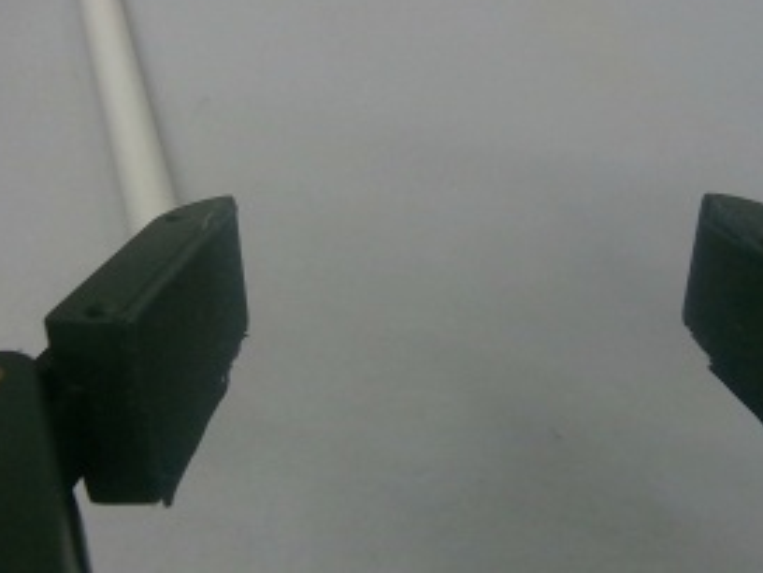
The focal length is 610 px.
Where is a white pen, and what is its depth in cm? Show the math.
Position in the image: (124, 96)
Opposite edges: (100, 94), (143, 83)
Size in pixels = sqrt((143 - 100)^2 + (94 - 83)^2) = 44 px
Physical size: about 1.3 cm
Distance from the camera = focal length * physical size / size in pixels = 610 * 1.3 / 44 = 18.0 cm
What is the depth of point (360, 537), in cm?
12.4
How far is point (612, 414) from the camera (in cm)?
13.8
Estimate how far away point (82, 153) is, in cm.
17.7
